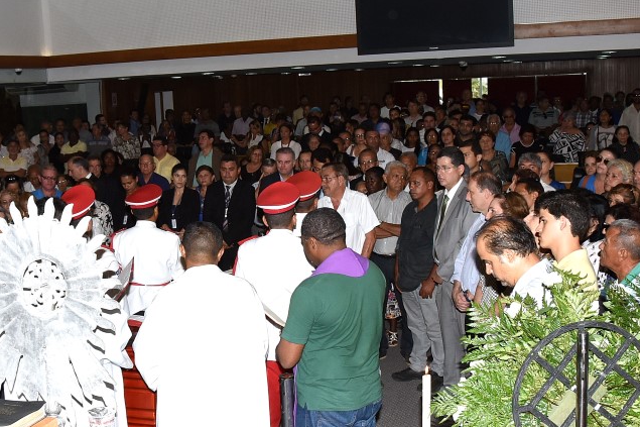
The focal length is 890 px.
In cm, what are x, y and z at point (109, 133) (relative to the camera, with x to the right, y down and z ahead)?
(-337, -128, 1395)

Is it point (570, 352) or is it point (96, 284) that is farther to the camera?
point (96, 284)

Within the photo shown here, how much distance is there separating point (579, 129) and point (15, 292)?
1245 centimetres

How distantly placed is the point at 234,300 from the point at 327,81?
666 inches

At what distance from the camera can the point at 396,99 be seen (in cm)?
2045

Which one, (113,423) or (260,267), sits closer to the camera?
(113,423)

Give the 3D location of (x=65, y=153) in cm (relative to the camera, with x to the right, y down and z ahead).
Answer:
(-386, -90, 1315)

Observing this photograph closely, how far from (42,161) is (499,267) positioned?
380 inches

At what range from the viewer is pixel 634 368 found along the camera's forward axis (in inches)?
101

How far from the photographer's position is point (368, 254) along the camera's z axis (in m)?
7.17

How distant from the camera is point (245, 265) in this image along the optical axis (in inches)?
202

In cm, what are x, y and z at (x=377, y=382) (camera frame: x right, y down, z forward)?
(26, 78, 417)

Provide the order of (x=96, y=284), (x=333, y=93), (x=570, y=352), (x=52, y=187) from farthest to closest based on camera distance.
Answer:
(x=333, y=93) → (x=52, y=187) → (x=96, y=284) → (x=570, y=352)

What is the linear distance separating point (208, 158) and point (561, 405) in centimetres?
872

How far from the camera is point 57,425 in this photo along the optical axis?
2717 millimetres

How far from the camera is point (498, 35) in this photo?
12321 mm

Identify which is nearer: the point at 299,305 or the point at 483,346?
the point at 483,346

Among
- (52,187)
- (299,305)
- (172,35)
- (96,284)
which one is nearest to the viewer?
(96,284)

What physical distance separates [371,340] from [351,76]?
16734 millimetres

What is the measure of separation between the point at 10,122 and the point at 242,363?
10.9 meters

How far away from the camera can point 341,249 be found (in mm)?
4114

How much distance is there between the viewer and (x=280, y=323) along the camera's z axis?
495 cm

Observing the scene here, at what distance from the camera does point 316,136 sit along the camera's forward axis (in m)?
11.1
